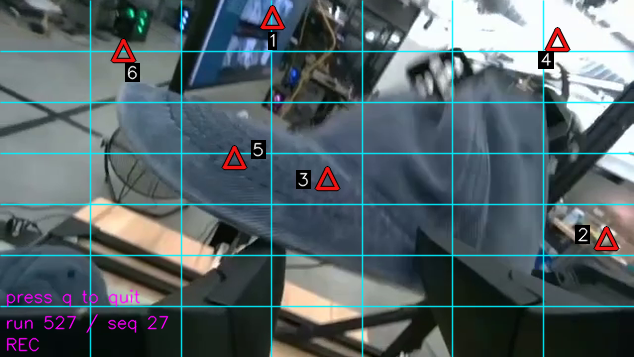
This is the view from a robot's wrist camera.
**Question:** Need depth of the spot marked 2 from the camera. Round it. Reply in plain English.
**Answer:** The spot marked 2 lies at roughly 3.66 meters from the camera.

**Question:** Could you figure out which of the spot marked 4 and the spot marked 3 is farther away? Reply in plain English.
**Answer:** Comparing the spot marked 3 and the spot marked 4, the more distant object is the spot marked 4.

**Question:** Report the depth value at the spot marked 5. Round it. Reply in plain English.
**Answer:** The z-distance from the camera to the spot marked 5 is 0.10 meters.

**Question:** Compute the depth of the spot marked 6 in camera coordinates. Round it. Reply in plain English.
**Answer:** From the viewpoint of this photo, the spot marked 6 is 3.93 meters away.

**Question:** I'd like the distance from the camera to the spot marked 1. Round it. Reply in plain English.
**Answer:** The camera's distance to the spot marked 1 comes out to 1.15 meters.

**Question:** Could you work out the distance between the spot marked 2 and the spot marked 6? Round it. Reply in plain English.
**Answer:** A straight line from the spot marked 2 to the spot marked 6 would be 6.19 meters long.

